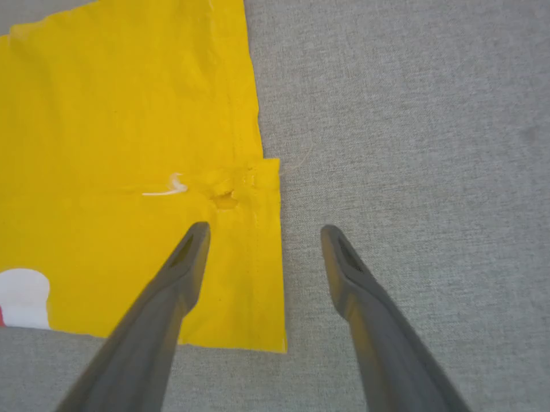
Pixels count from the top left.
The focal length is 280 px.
<question>Can you tell how far the surface at [151, 102] is from the camera (centimetres)? No need to be exact.</question>
<answer>18</answer>
<question>The surface at [456, 162] is how far from the camera (centimetres)? No need to be exact.</question>
<answer>15</answer>
<question>Which one is deeper in the image, the surface at [391, 219] or the surface at [98, 106]?</question>
<answer>surface at [98, 106]</answer>
<question>How far off is the surface at [94, 42] from whoever took this picture (centimetres)? No need to be exact.</question>
<answer>20</answer>
<question>Find the real distance, not the image one, between the surface at [401, 282] and the surface at [151, 102]. Give it in centimetres. No need to be exact.</question>
<answer>18</answer>
<question>Please compute the straight-line distance between the surface at [94, 42] and the surface at [391, 219]. Give it in centimetres. No need to be exact.</question>
<answer>23</answer>
